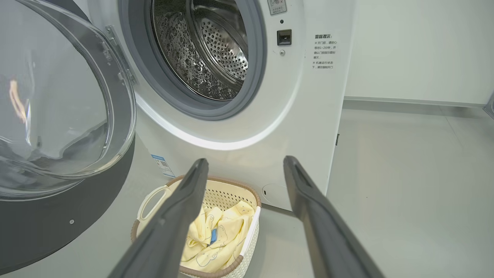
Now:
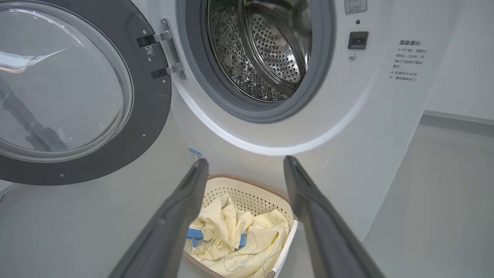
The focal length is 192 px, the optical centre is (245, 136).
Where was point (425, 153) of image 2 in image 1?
[370, 134]
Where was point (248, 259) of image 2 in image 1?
[219, 251]
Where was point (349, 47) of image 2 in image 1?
[278, 44]
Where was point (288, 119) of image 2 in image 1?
[240, 113]
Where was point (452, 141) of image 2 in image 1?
[392, 121]
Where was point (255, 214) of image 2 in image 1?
[224, 209]
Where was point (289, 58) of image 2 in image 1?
[241, 58]
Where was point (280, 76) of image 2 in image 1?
[235, 76]
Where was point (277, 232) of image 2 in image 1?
[242, 220]
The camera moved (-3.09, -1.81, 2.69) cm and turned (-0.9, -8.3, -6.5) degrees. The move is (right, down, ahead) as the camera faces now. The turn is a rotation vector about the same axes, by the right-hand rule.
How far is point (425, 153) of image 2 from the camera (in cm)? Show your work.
Same point in image 1: (370, 134)
Lens distortion: too large to triangulate
Estimated depth ≈ 67.4 cm
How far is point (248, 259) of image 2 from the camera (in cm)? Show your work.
Same point in image 1: (219, 251)
Lens distortion: small
With the camera's turn undone = (219, 251) rotated by (0.9, 8.3, 6.5) degrees = (235, 243)
Disparity in y = 243 − 259 = -16 px
Pixels from centre = 243 − 136 = 107 px
Depth = (focal length × move down − pixels from centre × move ahead) / disparity = (192 × (-1.81) − 107 × 2.69) / (-16) = (-347.52 − 287.83) / (-16) = -635.35 / (-16) = 39.7 cm
